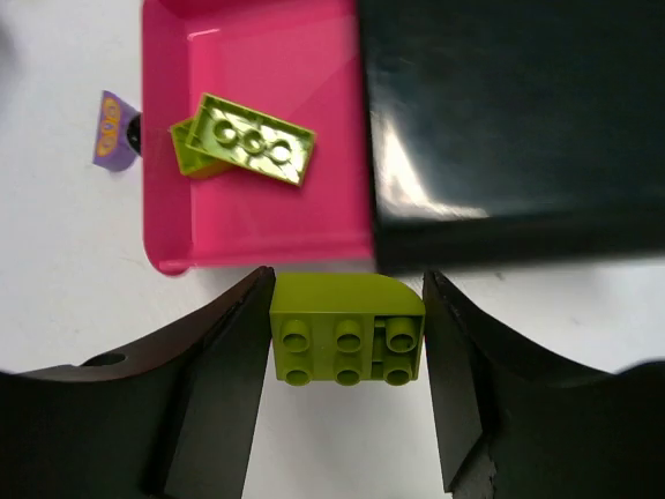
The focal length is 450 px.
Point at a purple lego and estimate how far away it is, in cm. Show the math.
Location: (113, 155)
Endpoints: (113, 171), (123, 100)
Apparent size = sqrt((123 - 113)^2 + (171 - 100)^2) = 72 px
True size: about 6.1 cm
Depth = focal length * true size / apparent size = 450 * 6.1 / 72 = 38.1 cm
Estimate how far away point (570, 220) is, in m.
0.210
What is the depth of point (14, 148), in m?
0.406
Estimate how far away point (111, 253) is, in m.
0.396
